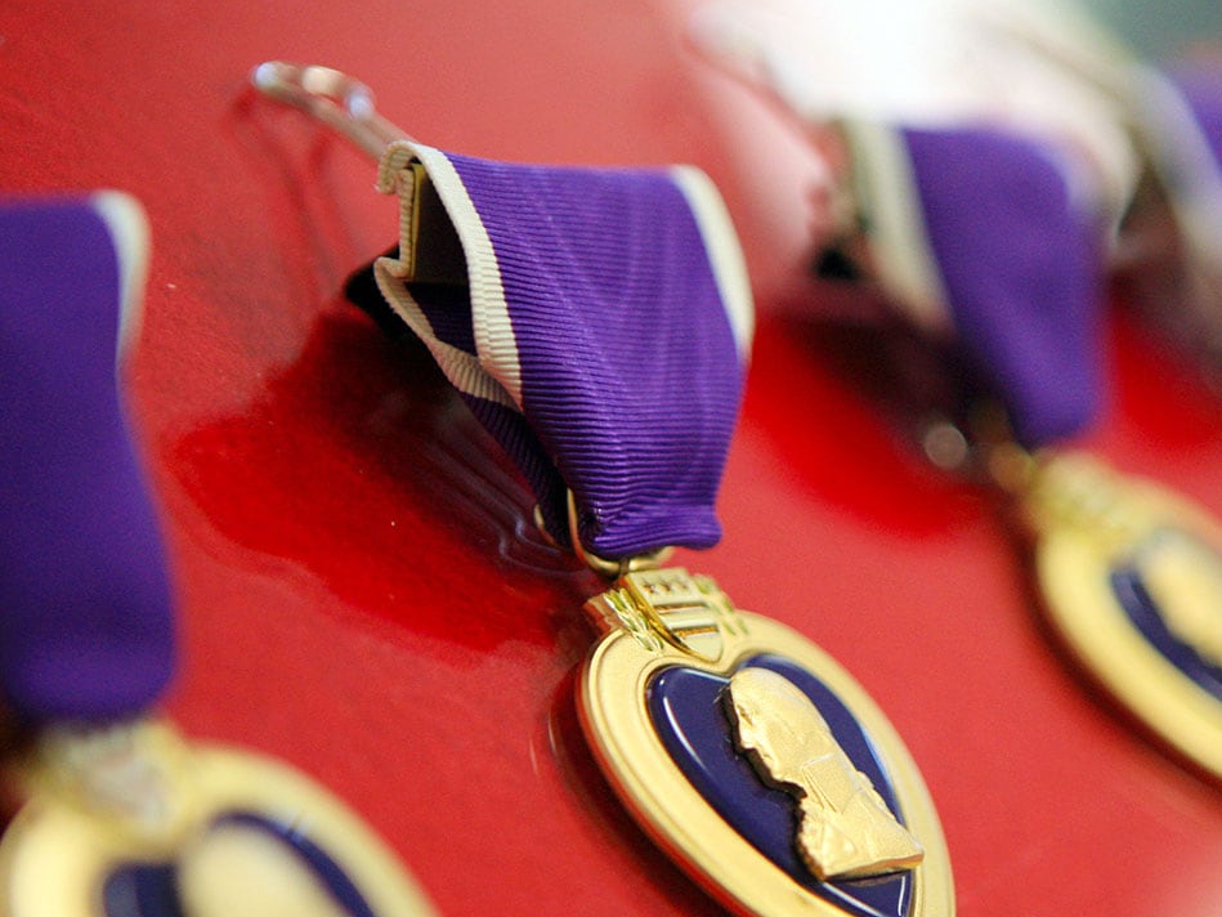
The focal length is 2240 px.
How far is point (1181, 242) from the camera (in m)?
0.242
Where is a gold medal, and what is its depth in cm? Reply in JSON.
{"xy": [1193, 636], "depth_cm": 20.0}
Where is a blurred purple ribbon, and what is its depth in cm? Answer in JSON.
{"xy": [990, 260], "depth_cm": 21.1}
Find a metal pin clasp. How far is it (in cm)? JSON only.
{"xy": [330, 102], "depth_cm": 18.5}
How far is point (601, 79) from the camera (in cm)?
21.7
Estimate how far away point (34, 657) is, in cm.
13.8
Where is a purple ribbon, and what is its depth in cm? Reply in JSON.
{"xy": [582, 331], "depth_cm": 16.9}
